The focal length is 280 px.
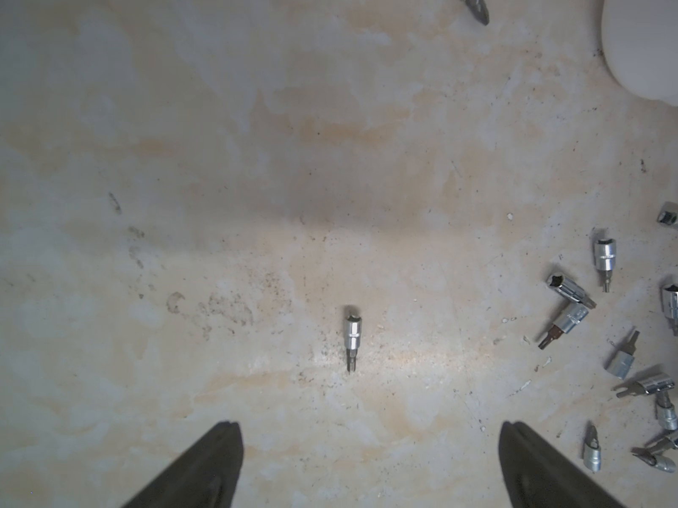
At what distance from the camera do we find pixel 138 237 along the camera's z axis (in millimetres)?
162

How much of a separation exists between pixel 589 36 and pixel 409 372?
0.21 m

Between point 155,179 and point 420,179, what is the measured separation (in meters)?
0.14

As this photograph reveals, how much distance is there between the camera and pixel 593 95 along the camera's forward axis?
157 millimetres

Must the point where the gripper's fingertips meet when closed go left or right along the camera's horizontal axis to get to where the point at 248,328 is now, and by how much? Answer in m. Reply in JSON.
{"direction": "left", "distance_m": 0.060}

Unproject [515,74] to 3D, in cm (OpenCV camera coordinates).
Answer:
(9.8, -9.3, 15.4)

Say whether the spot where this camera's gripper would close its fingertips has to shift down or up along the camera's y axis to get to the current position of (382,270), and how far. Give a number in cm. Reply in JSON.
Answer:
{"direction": "up", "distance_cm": 4.4}

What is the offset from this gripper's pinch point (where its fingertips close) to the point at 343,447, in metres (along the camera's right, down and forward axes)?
(-0.003, 0.072, 0.100)

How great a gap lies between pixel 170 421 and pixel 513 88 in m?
0.28

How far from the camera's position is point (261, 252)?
0.17 meters

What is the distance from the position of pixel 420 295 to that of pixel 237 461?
4.91 inches

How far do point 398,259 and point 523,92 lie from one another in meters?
0.11

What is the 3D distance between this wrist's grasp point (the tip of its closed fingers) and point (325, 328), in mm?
86

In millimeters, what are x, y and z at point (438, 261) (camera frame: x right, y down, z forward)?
(62, 5, 172)

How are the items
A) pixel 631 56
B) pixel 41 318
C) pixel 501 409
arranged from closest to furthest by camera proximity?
pixel 631 56 → pixel 41 318 → pixel 501 409

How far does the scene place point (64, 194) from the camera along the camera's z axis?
0.512 feet

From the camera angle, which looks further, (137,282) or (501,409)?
(501,409)

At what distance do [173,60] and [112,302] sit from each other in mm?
124

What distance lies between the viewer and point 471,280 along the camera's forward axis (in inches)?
6.89

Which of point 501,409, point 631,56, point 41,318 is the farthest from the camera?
point 501,409

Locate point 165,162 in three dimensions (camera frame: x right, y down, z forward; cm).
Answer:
(-8.9, -4.4, 15.5)

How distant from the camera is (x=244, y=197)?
0.16m

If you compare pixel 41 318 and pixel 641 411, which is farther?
pixel 641 411

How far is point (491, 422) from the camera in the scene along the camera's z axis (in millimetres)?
195

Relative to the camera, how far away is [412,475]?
201 millimetres

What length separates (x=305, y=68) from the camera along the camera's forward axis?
15.0 centimetres

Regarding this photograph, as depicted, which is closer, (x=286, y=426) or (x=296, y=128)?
(x=296, y=128)
